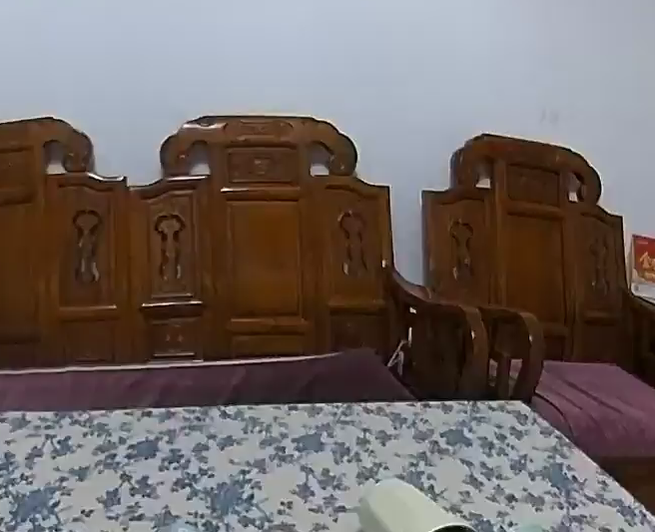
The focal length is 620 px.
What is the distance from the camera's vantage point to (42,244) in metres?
1.52

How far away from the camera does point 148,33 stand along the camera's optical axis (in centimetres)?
158.4

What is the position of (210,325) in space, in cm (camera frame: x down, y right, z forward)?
(15.5, -30.6, 158.3)

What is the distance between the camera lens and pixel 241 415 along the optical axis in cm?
91.9

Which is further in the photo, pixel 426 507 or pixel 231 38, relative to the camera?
pixel 231 38

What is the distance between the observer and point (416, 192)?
1.78 metres

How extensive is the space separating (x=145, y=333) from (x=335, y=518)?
1.03 metres

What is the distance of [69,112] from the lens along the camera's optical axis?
5.122ft

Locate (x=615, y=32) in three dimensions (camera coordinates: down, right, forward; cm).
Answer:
(-86.3, 100.5, 186.0)

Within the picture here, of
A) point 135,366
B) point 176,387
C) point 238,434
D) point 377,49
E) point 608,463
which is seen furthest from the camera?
point 377,49

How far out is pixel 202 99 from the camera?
5.362ft

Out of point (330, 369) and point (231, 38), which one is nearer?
point (330, 369)

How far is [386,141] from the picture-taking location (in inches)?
68.79

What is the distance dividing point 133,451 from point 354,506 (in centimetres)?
31.5

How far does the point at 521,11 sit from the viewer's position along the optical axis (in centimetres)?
179.0

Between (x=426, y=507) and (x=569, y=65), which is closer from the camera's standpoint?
(x=426, y=507)

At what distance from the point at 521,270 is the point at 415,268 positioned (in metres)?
0.32

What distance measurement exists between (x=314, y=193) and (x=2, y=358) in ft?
3.12

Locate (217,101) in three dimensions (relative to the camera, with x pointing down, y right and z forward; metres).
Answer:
(-0.464, -0.280, 1.643)

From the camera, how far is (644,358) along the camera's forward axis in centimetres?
169.8

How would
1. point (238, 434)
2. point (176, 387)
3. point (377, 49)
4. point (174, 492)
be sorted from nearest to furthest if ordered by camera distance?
point (174, 492) < point (238, 434) < point (176, 387) < point (377, 49)

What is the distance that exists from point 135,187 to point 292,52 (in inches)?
22.77

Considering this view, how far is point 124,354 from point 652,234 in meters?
1.73
